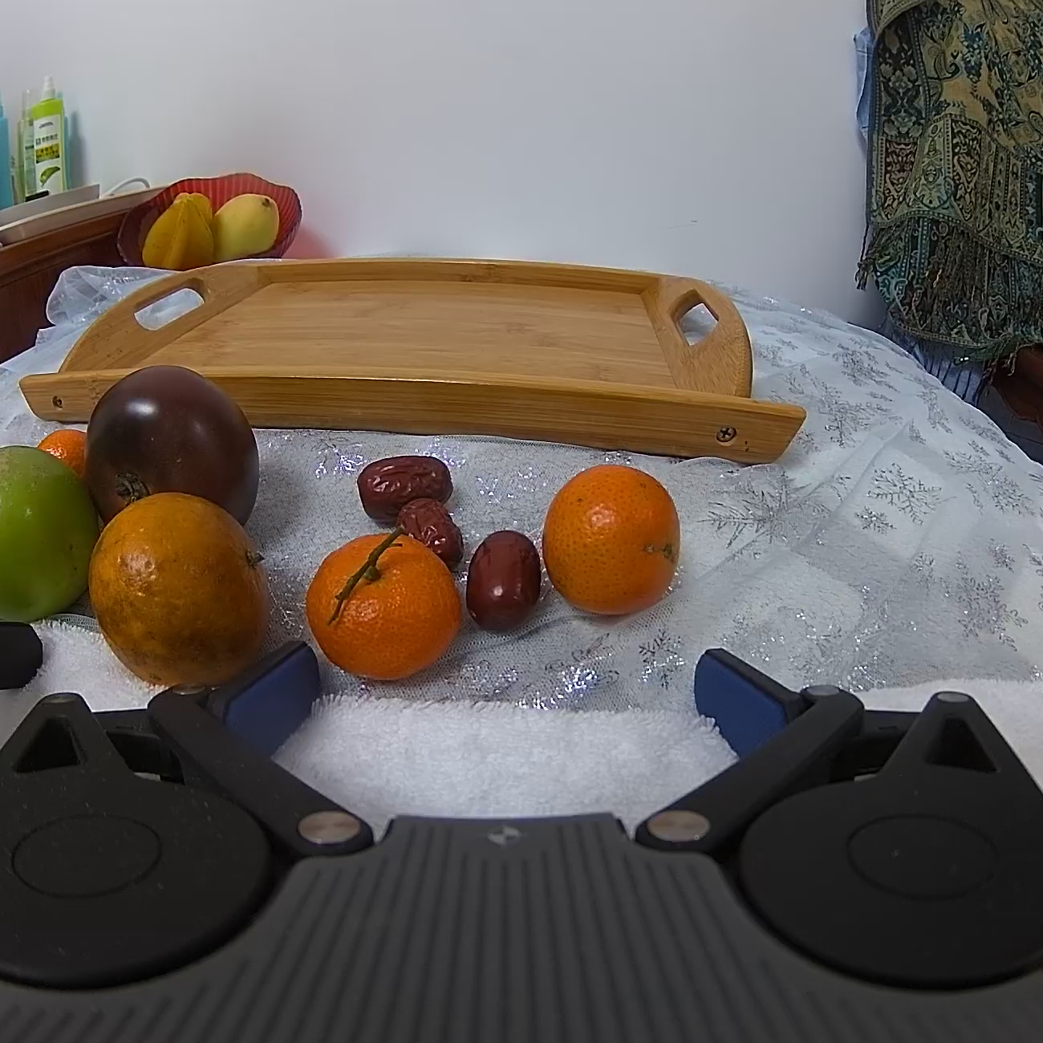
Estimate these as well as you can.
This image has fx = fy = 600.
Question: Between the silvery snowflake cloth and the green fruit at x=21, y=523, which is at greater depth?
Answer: the silvery snowflake cloth

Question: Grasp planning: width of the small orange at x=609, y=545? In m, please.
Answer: 0.037 m

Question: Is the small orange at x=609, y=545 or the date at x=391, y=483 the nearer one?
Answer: the small orange

